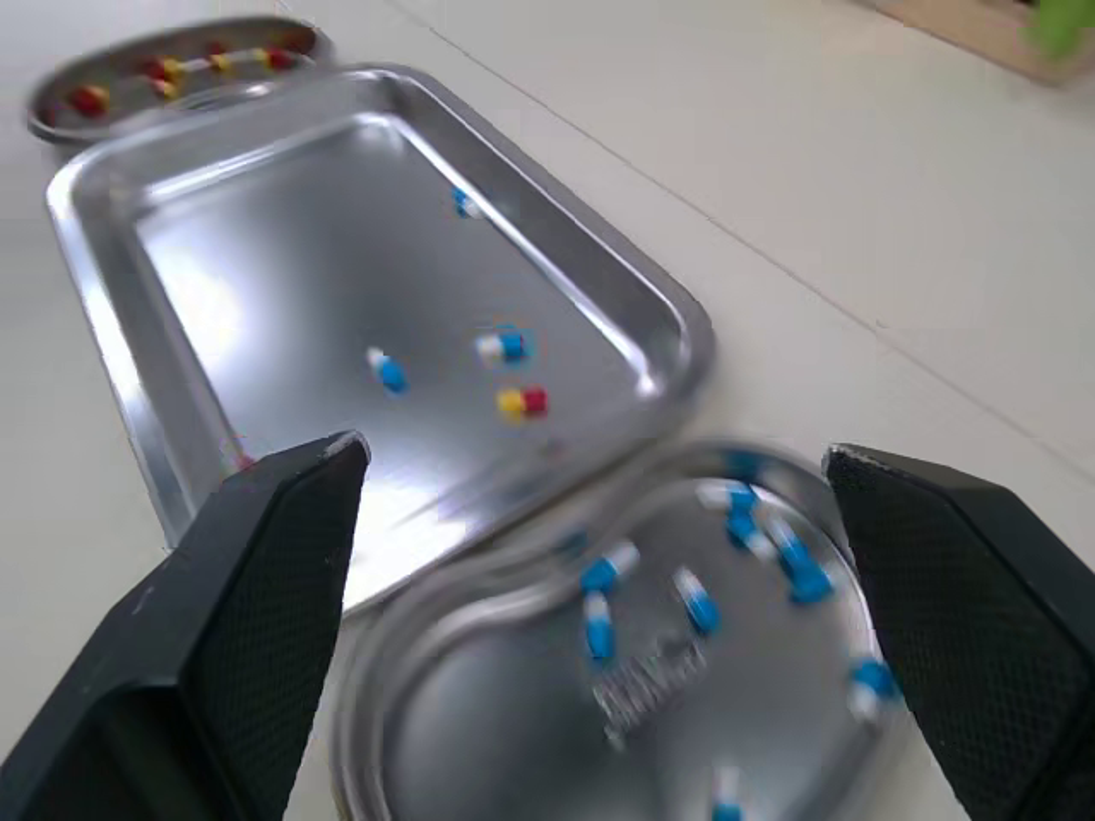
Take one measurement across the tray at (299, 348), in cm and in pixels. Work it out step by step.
Actual span ≈ 21.2 cm
Edge pixels: (123, 412), (619, 234)
Apparent span = sqrt((619 - 123)^2 + (412 - 234)^2) = 527 px
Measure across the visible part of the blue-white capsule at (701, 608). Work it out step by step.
Actual span ≈ 2.3 cm
Edge pixels: (681, 568), (713, 632)
Apparent span = sqrt((713 - 681)^2 + (632 - 568)^2) = 72 px
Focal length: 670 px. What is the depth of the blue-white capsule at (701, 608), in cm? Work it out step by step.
Distance = focal length * actual span / apparent span = 670 * 2.3 / 72 = 21.4 cm
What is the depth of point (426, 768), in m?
0.19
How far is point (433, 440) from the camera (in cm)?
26.5
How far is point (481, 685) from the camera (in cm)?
20.5
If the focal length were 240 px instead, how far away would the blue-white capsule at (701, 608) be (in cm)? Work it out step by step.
Distance = focal length * actual span / apparent span = 240 * 2.3 / 72 = 7.7 cm
